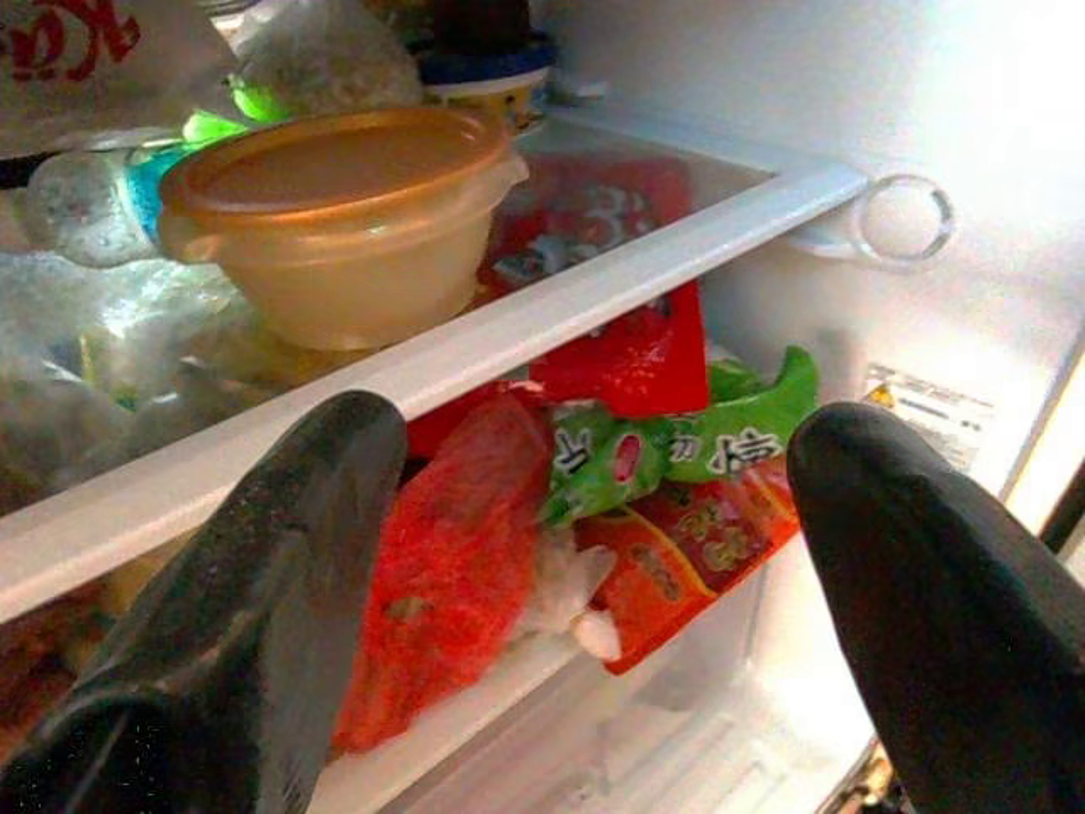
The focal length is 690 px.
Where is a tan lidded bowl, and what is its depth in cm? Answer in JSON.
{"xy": [338, 206], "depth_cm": 21.6}
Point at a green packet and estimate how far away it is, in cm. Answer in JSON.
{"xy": [678, 443], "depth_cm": 37.3}
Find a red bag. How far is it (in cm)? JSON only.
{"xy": [458, 577], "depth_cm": 32.7}
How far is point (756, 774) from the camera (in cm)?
58.9
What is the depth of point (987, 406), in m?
0.364
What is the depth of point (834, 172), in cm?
35.5
